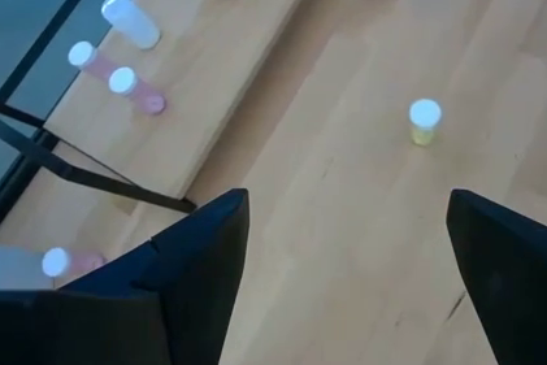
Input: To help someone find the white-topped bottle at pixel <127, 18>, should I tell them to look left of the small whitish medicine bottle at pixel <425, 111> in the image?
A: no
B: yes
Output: B
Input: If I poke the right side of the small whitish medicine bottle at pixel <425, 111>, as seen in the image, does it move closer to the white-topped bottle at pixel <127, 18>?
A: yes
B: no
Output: A
